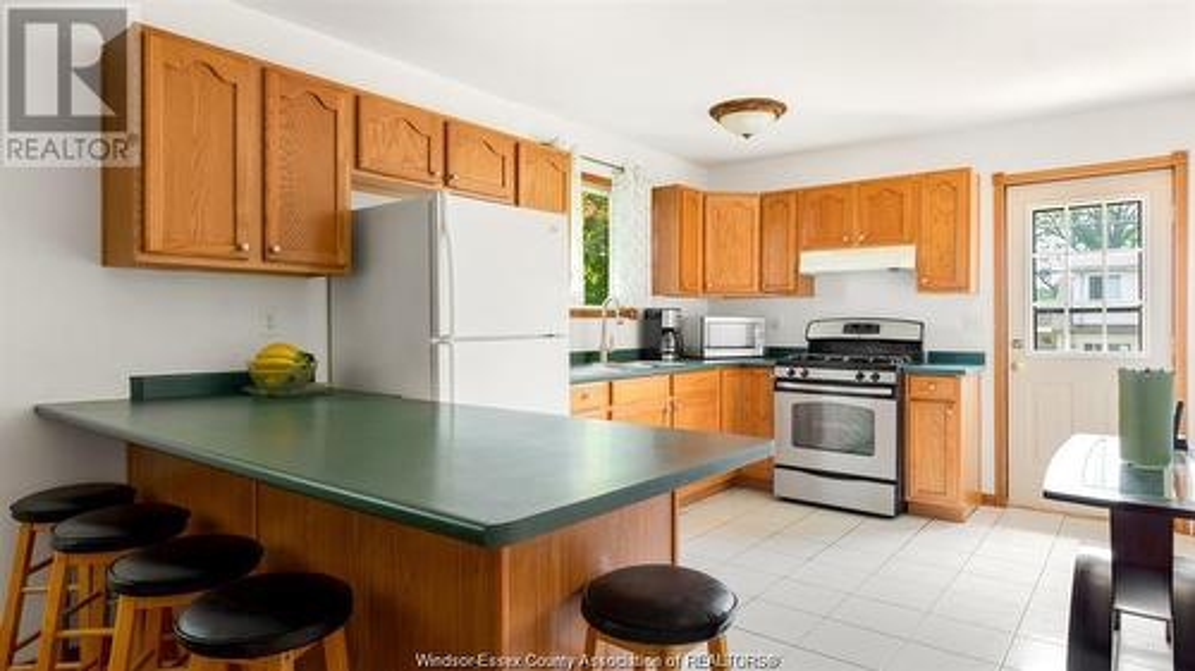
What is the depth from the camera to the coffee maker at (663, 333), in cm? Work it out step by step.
Edges: (664, 307), (664, 360)
Physical span across the line of sight ≈ 38.0 cm
Span in pixels = 360 − 307 = 53 px
Focal length ≈ 690 px
Distance from the camera = focal length × physical span ÷ span in pixels = 690 × 38.0 ÷ 53 = 494.7 cm
